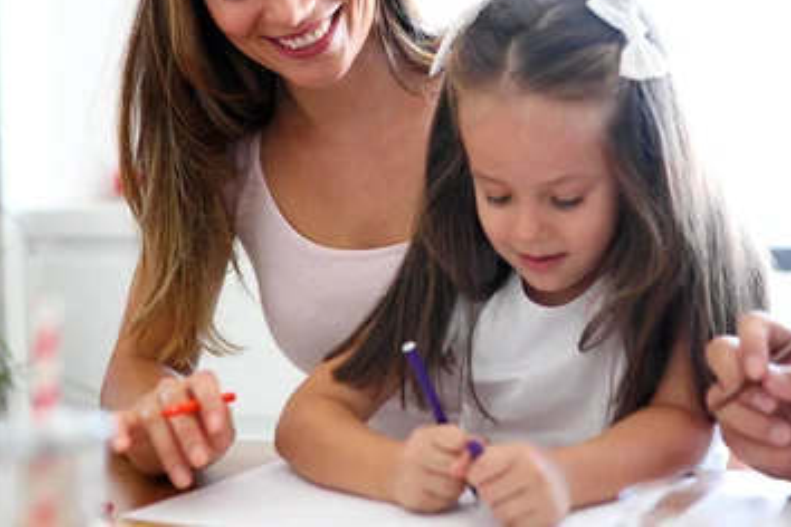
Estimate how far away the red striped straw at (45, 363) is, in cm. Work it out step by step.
Edges: (46, 297), (43, 415)
Real size: about 4.5 cm
Size in pixels = sqrt((46 - 43)^2 + (415 - 297)^2) = 118 px
Focal length: about 1560 px
Distance from the camera = focal length * real size / size in pixels = 1560 * 4.5 / 118 = 59.5 cm
